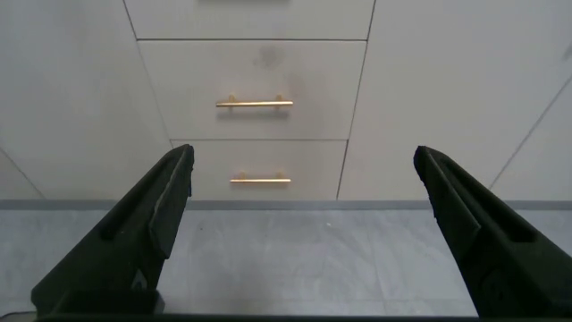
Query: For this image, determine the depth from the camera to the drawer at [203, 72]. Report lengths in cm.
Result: 56.2 cm
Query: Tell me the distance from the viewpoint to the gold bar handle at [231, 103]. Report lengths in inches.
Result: 23.8 in
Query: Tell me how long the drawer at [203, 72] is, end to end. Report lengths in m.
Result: 0.410 m
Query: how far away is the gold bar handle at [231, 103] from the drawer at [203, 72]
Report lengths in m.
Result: 0.081 m
